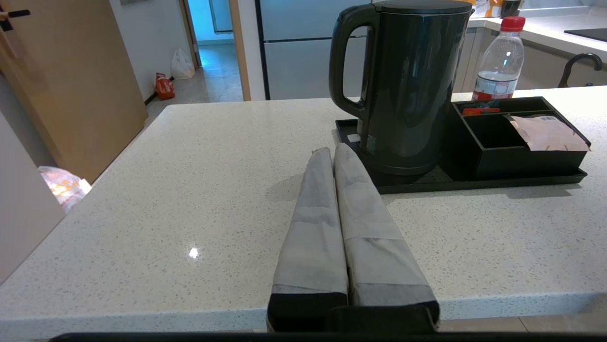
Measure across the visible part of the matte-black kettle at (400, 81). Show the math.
True size ≈ 18.3 cm
Opposite edges: (329, 66), (451, 93)
Size in the image = √((451 - 329)² + (93 - 66)²) = 125 px
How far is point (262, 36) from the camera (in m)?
1.839
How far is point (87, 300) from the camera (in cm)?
33.7
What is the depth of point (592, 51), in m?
1.199
